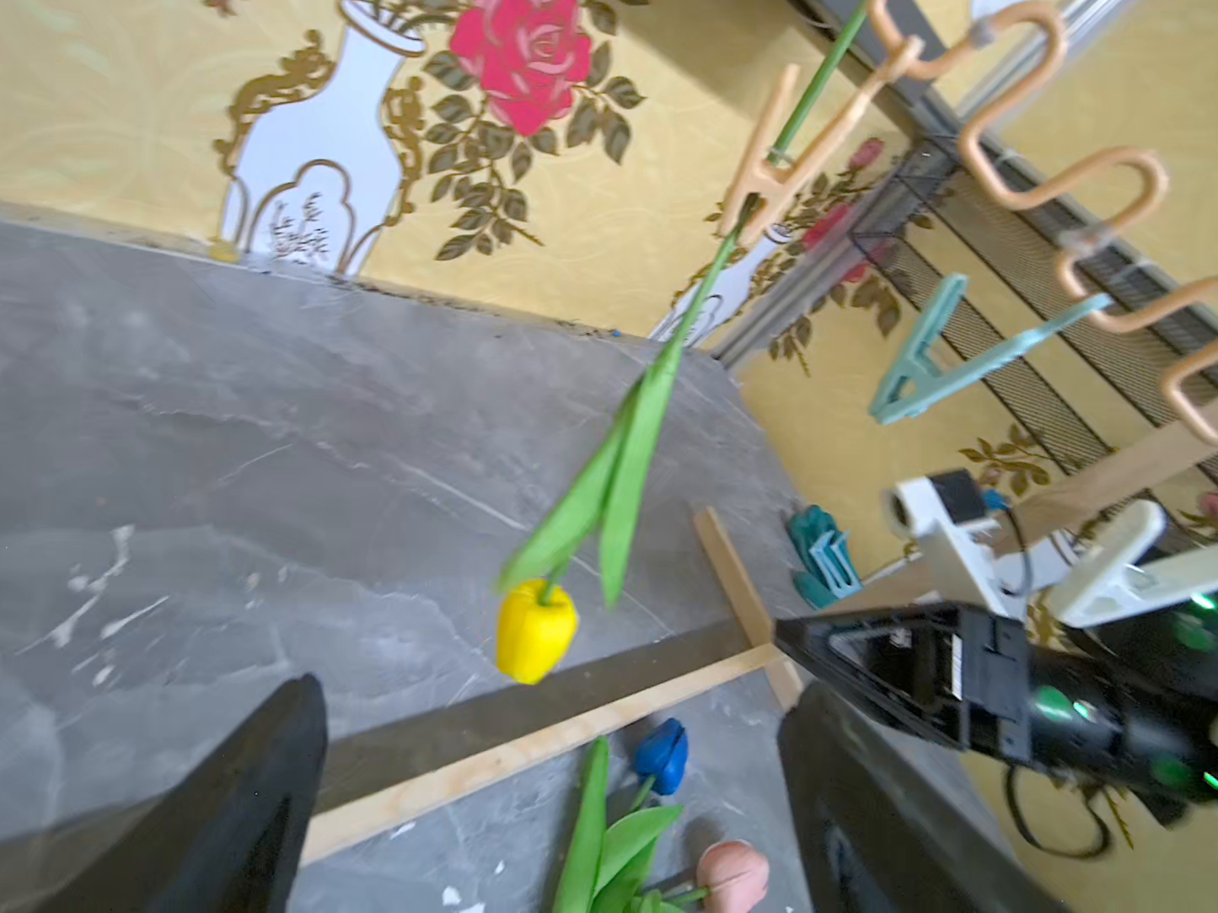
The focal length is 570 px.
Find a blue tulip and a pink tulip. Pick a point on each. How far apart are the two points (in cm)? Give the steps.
Blue tulip: pixel (661, 756), depth ≈ 37.2 cm
Pink tulip: pixel (734, 868), depth ≈ 35.3 cm
Difference in the image plane ≈ 6.9 cm
Depth difference = 37.2 - 35.3 = 1.9 cm
Total distance = sqrt(difference in the image plane^2 + depth difference^2) = sqrt(6.9^2 + 1.9^2) = 7.2 cm
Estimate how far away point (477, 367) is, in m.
0.551
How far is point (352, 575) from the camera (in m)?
0.360
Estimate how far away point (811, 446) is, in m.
0.825
